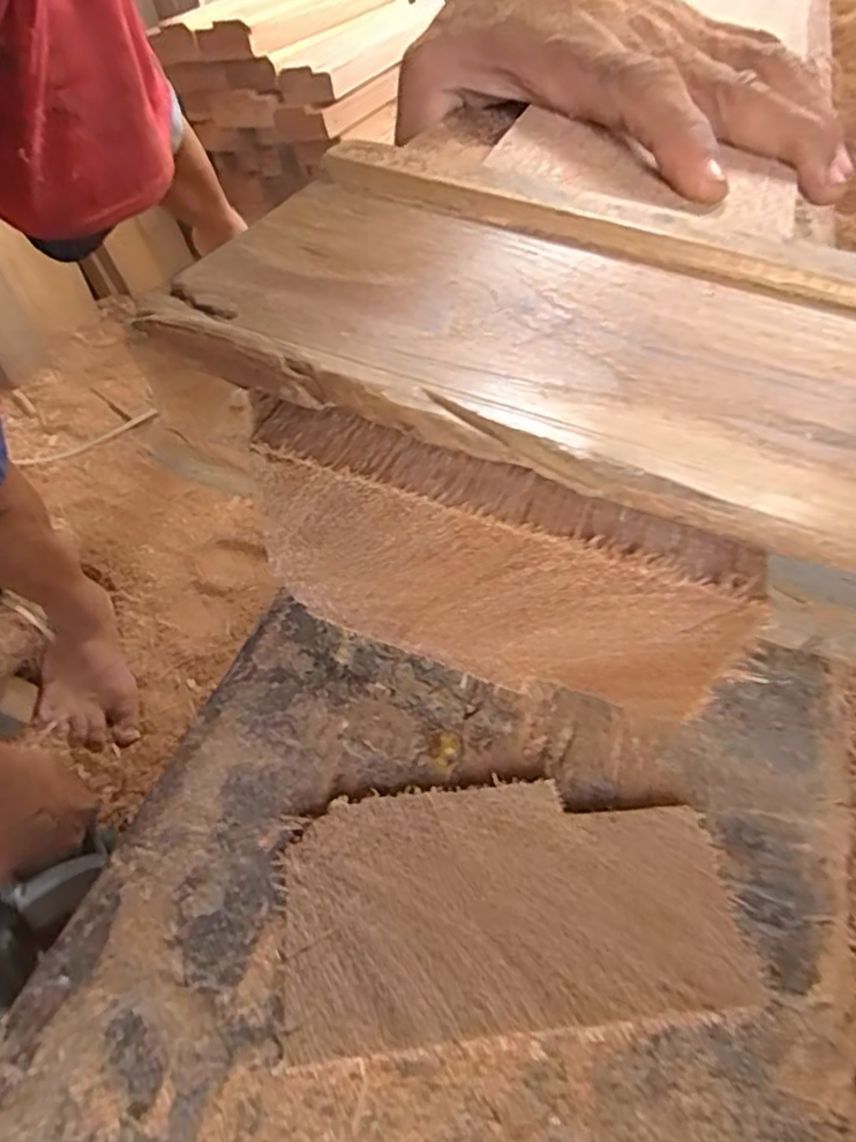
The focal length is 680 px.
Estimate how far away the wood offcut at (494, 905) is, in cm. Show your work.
Edge pixels: (283, 946), (723, 887)
Actual size ≈ 10.6 cm
Size in the image = sqrt((723 - 283)^2 + (946 - 887)^2) = 444 px
Depth = focal length * actual size / size in the image = 680 * 10.6 / 444 = 16.2 cm
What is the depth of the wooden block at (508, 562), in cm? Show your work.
Edge pixels: (252, 444), (765, 618)
Actual size ≈ 12.1 cm
Size in the image = sqrt((765 - 252)^2 + (618 - 444)^2) = 542 px
Depth = focal length * actual size / size in the image = 680 * 12.1 / 542 = 15.2 cm
